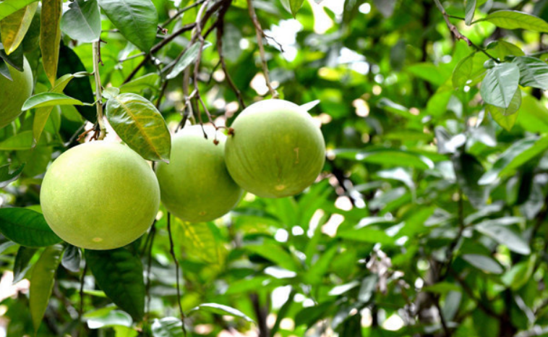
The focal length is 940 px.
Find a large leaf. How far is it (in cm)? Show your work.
Position in the image: (43, 282)
Edge pixels: (35, 330), (52, 246)
Size in pixels = sqrt((52 - 35)^2 + (330 - 246)^2) = 86 px
True size ≈ 11.8 cm
Depth = focal length * true size / size in pixels = 940 * 11.8 / 86 = 129.0 cm
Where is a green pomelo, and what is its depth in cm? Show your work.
Position in the image: (99, 196)
Edge pixels: (40, 197), (158, 194)
Size in pixels = sqrt((158 - 40)^2 + (197 - 194)^2) = 118 px
True size ≈ 12.9 cm
Depth = focal length * true size / size in pixels = 940 * 12.9 / 118 = 102.8 cm
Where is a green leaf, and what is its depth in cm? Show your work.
Position in the image: (387, 157)
Edge pixels: (334, 151), (433, 163)
Size in pixels = sqrt((433 - 334)^2 + (163 - 151)^2) = 100 px
True size ≈ 17.2 cm
Depth = focal length * true size / size in pixels = 940 * 17.2 / 100 = 161.7 cm
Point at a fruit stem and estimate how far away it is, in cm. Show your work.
Position in the image: (98, 89)
Edge pixels: (95, 41), (101, 139)
Size in pixels = sqrt((101 - 95)^2 + (139 - 41)^2) = 98 px
True size ≈ 11.2 cm
Depth = focal length * true size / size in pixels = 940 * 11.2 / 98 = 107.4 cm
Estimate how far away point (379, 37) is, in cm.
215.9
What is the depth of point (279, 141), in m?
1.12
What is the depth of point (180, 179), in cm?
115.2
